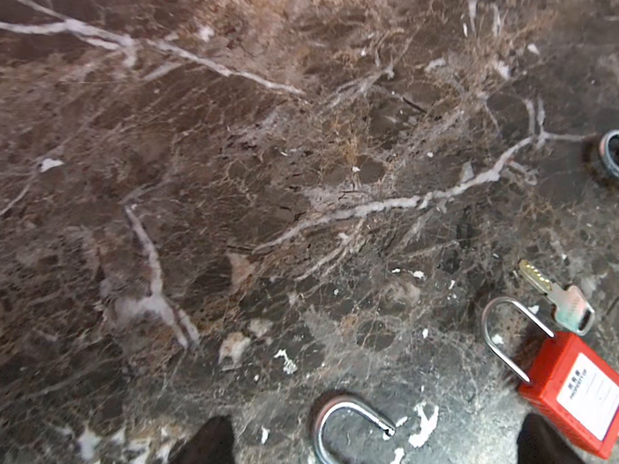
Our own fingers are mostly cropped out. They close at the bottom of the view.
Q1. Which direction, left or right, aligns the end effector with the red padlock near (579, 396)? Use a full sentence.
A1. To reach the red padlock near (579, 396), the hand has to go right.

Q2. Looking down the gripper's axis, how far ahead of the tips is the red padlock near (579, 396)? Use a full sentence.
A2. The gripper's remaining advance to be level with the red padlock near (579, 396) is 3.2 inches.

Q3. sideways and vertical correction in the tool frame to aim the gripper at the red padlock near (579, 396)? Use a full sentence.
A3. The sideways and vertical offset from the gripper's axis to the red padlock near (579, 396) is 4.2 inches right and 3.4 inches down.

